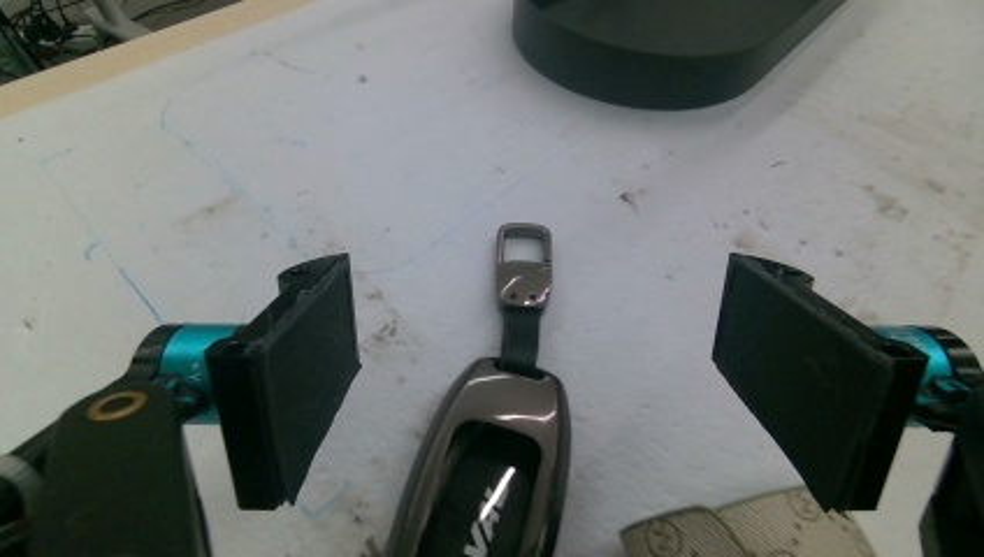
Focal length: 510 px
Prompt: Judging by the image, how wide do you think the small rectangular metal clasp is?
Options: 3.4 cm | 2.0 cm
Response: 2.0 cm

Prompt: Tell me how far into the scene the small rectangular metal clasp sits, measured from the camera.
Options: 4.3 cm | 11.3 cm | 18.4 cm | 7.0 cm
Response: 18.4 cm

